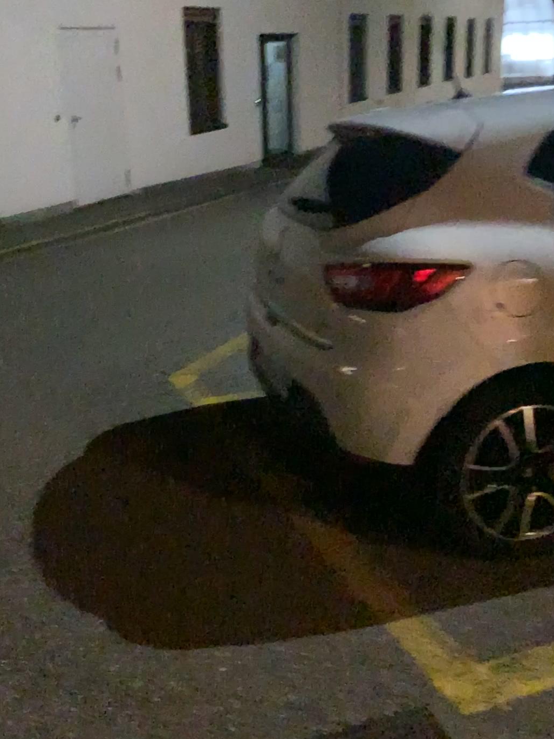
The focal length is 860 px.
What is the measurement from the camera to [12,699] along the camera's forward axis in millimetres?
2206

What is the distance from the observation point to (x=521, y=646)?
231 cm

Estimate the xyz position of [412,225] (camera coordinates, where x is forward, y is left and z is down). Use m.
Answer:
(2.54, -0.40, -0.43)

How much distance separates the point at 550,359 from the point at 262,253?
1430 mm

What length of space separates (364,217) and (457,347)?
565mm

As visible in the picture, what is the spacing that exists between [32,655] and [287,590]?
74 centimetres

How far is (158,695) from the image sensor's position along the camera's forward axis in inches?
86.9

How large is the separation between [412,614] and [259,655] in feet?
1.49

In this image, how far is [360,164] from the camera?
2849mm

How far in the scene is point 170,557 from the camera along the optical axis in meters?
2.81

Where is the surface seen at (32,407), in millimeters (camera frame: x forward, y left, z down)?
(4113, 1170, 182)

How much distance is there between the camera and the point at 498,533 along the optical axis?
2.64 metres

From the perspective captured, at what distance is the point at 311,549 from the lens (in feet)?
9.26

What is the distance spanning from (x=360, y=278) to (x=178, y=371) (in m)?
2.03

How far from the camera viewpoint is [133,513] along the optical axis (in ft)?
10.2

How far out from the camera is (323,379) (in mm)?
2946

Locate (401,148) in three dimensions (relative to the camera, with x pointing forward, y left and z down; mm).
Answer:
(2755, -403, -717)
